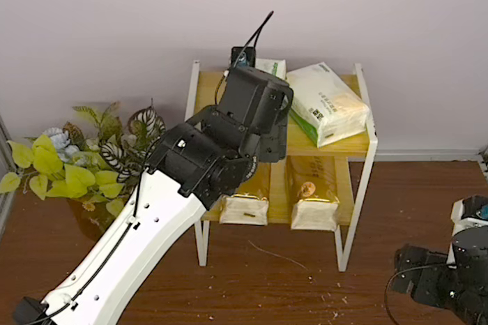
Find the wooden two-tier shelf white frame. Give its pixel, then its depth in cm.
(321, 187), 84.6 cm
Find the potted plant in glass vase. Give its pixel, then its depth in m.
(84, 159), 0.937 m
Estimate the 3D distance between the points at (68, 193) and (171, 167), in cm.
44.7
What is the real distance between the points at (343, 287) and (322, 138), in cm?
37.3
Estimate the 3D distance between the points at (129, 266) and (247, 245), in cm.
60.7
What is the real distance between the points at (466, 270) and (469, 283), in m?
0.01
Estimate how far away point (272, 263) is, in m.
1.05
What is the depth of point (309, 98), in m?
0.78
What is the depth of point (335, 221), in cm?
87.0
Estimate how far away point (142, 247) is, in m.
0.49
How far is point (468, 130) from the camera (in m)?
1.21
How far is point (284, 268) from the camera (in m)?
1.04
